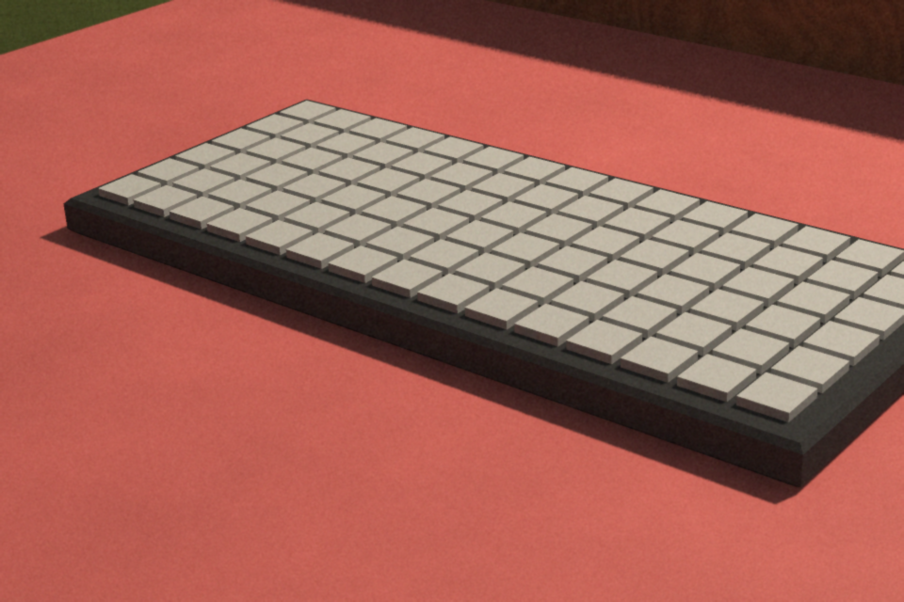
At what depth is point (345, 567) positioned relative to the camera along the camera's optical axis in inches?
16.46

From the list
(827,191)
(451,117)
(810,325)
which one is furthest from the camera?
(451,117)

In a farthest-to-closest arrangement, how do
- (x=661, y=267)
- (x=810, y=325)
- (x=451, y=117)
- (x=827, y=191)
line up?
(x=451, y=117)
(x=827, y=191)
(x=661, y=267)
(x=810, y=325)

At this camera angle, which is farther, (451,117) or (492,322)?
(451,117)

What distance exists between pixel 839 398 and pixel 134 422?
20.3cm

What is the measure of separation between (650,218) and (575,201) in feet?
0.096

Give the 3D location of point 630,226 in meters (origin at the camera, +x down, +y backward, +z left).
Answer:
(-0.025, -0.557, -0.060)

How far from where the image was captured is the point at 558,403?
1.596ft

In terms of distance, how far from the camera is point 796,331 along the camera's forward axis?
1.592ft

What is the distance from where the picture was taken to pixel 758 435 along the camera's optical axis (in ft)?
1.452

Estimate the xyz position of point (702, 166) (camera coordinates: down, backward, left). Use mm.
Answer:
(-53, -647, -98)

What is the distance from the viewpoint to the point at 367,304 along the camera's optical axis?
522mm

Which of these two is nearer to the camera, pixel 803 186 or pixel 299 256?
pixel 299 256

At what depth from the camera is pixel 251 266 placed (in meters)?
0.552

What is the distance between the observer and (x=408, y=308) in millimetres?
515

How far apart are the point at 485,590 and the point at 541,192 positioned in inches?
8.30

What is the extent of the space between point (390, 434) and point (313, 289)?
0.078m

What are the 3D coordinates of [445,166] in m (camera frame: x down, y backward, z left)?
(-0.050, -0.614, 0.002)

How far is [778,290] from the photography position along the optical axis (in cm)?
51.0

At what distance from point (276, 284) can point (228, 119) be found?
18.7 cm

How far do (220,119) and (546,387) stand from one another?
0.283 m

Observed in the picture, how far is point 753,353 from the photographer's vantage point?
47.5 centimetres

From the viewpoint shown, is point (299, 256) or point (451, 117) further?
point (451, 117)
